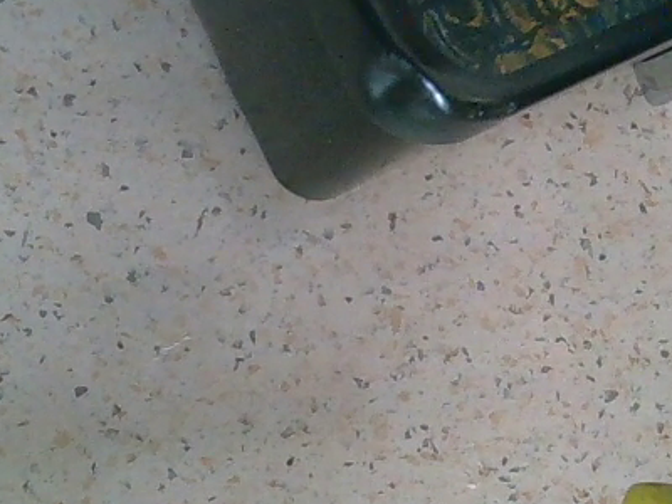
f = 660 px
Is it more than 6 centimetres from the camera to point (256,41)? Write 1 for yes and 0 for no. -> 1
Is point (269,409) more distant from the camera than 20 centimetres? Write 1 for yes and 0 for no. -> 0
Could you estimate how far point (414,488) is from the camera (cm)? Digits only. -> 16.5
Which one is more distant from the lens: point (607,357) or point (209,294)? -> point (607,357)
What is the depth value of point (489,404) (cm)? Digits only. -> 17.2
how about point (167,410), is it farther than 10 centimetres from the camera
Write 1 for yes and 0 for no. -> 1
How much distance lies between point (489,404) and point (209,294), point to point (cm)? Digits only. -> 7.8
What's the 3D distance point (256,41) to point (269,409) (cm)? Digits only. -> 8.5
